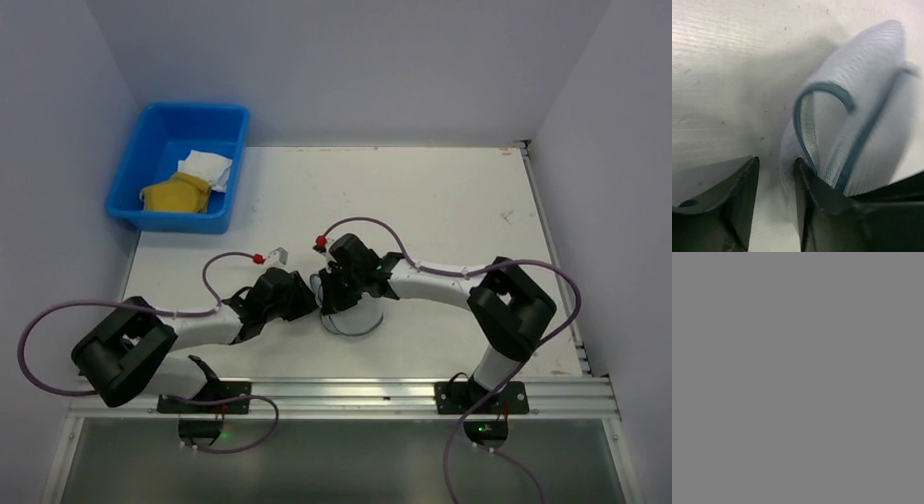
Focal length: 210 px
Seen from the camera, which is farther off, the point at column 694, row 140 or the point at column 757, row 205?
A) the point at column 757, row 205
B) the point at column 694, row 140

A) the point at column 757, row 205

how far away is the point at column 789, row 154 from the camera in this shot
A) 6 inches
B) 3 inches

A) 6 inches

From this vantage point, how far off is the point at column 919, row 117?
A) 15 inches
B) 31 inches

A) 15 inches

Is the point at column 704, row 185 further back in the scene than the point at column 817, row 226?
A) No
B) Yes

B) Yes

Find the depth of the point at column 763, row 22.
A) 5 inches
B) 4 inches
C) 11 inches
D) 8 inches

A) 5 inches

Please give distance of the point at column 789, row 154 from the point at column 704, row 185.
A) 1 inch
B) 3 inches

B) 3 inches

